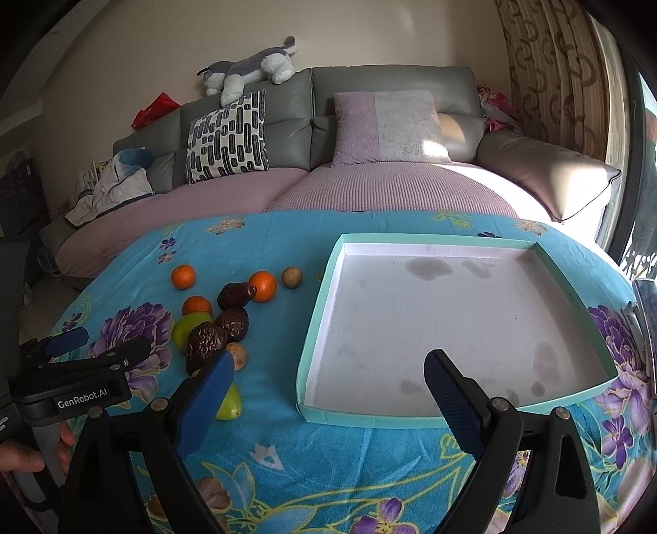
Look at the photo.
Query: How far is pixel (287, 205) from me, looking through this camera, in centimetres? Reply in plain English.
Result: Along the camera's viewing axis, pixel (287, 205) is 57.4 cm out.
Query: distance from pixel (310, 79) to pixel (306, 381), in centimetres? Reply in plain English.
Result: Straight-line distance, pixel (310, 79) to pixel (306, 381): 128.6 cm.
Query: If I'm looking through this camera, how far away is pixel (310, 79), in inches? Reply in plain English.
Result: The z-distance from the camera to pixel (310, 79) is 36.1 in.
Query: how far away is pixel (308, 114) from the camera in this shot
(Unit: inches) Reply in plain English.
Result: In this image, the depth of pixel (308, 114) is roughly 38.4 in.
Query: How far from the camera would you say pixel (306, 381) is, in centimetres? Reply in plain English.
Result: Looking through the camera, pixel (306, 381) is about 17.5 cm away.
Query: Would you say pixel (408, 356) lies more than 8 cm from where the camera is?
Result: yes
